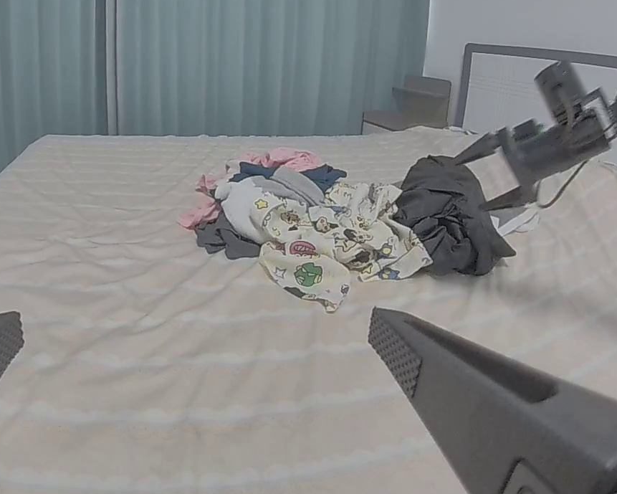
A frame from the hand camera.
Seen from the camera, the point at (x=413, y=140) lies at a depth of 60.1 in.
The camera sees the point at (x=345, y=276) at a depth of 25.1 in.
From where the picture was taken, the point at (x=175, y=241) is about 26.5 in away.
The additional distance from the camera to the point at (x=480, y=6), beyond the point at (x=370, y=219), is 33.6 in.
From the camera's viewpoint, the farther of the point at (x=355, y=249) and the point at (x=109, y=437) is the point at (x=355, y=249).
